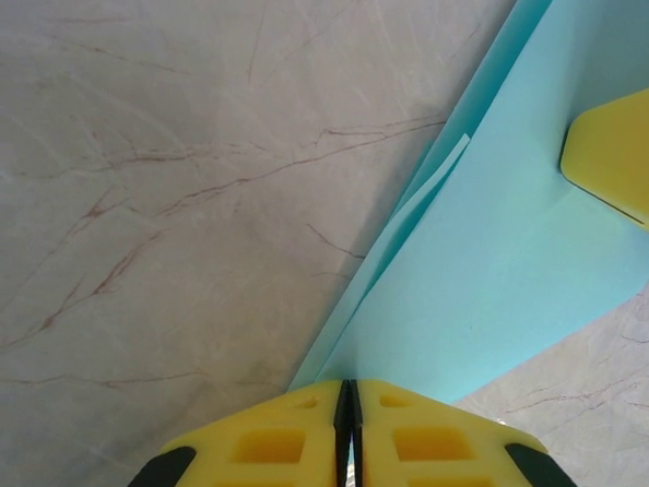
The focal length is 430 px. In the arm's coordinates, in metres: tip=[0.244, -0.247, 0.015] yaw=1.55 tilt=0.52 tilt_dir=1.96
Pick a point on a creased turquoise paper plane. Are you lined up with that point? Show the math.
Creased turquoise paper plane: pixel (514, 259)
Going straight down, the gripper lands at: (344, 398)
Offset right in the image ~ 0.046 m
Offset up in the image ~ 0.025 m
Image right, in the arm's axes = (cos(yaw), sin(yaw)) = (cos(1.55), sin(1.55)) = (0.021, 1.000)
Image up, in the arm's axes = (-sin(yaw), cos(yaw)) = (-1.000, 0.021)
Move = offset right * image right + offset up * image up = 0.046 * (0.021, 1.000) + 0.025 * (-1.000, 0.021) = (-0.024, 0.047) m
Target = tip + move = (0.244, -0.247) + (-0.024, 0.047) = (0.220, -0.200) m
Distance to move = sqrt((-0.024)**2 + 0.047**2) = 0.053 m
Lined up (within 0.02 m)? 0.053 >= 0.02, so no
